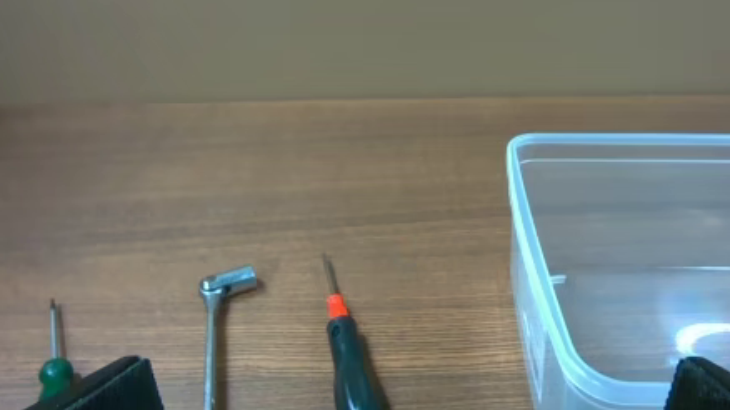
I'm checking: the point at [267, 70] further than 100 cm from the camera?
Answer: no
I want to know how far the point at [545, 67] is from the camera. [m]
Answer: Roughly 0.591 m.
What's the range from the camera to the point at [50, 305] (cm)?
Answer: Its depth is about 36.8 cm.
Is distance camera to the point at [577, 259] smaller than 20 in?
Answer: yes
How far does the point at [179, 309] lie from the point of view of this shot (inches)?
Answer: The point at [179, 309] sits about 14.1 in away.
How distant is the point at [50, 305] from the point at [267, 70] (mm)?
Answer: Around 340 mm, point to point.
